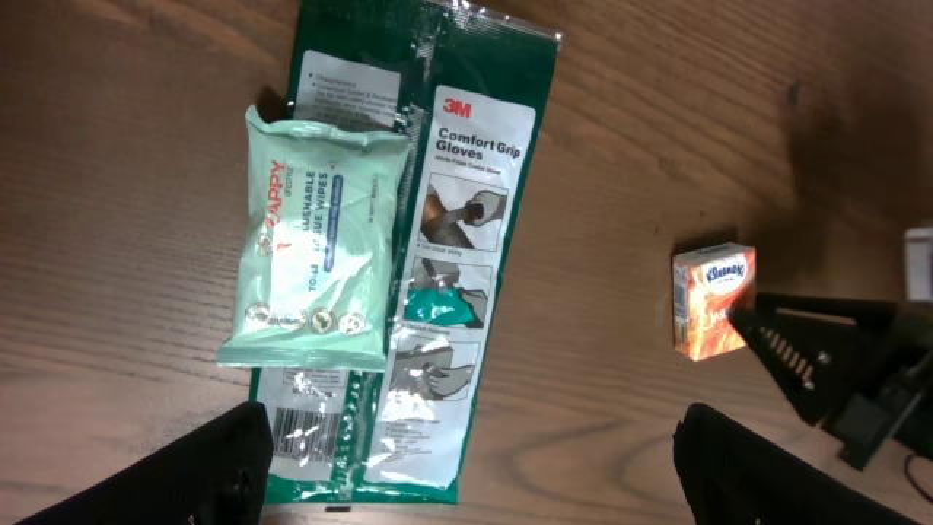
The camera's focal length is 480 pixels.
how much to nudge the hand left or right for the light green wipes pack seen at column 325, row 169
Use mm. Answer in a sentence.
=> The sideways correction needed to align the end effector with the light green wipes pack seen at column 325, row 169 is 69 mm left.
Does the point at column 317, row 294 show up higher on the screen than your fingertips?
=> Yes.
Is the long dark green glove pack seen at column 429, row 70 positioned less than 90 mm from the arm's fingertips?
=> no
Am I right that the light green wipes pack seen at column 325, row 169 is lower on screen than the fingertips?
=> No.
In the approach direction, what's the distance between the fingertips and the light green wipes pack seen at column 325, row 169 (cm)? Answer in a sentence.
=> The along-axis distance from the fingertips to the light green wipes pack seen at column 325, row 169 works out to 15.0 cm.
